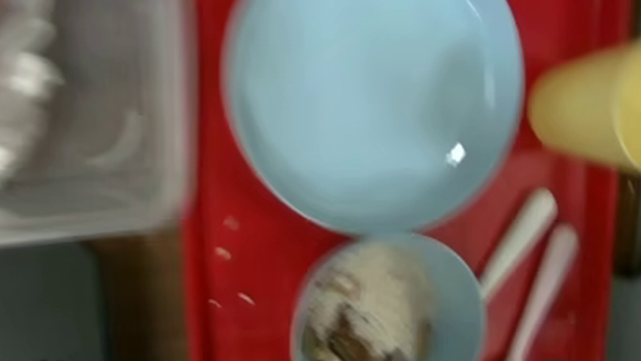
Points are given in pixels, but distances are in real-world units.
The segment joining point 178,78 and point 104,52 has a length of 41 mm.
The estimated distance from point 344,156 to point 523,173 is 133 mm.
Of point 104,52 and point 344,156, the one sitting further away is point 344,156.
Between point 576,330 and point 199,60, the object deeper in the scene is point 576,330.
